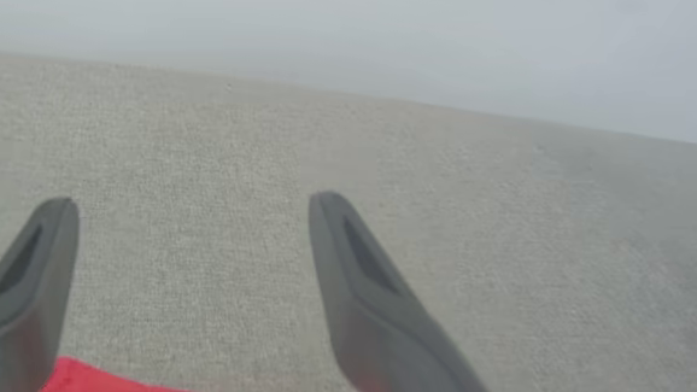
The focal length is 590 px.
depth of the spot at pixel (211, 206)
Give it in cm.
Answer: about 31.8 cm
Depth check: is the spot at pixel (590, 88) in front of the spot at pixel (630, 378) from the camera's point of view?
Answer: no
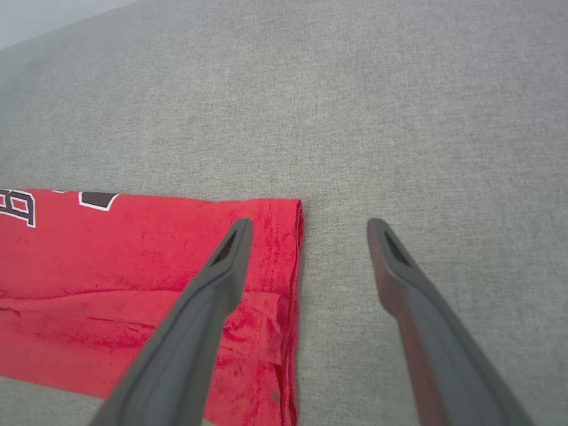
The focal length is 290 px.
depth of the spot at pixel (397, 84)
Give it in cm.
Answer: about 20.6 cm
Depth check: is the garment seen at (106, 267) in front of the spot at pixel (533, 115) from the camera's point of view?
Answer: no
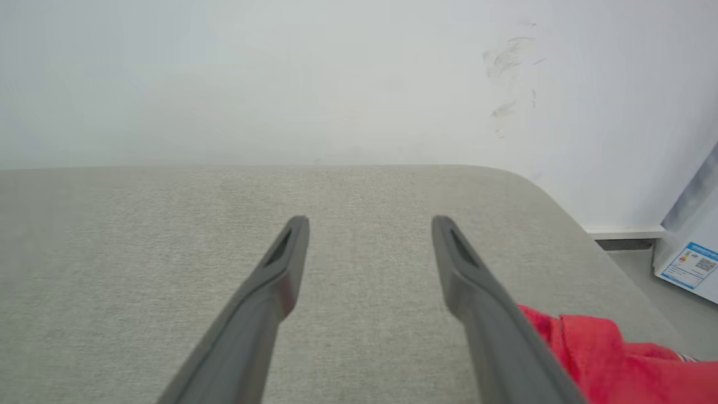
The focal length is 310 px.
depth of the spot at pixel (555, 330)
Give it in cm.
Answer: about 17.2 cm
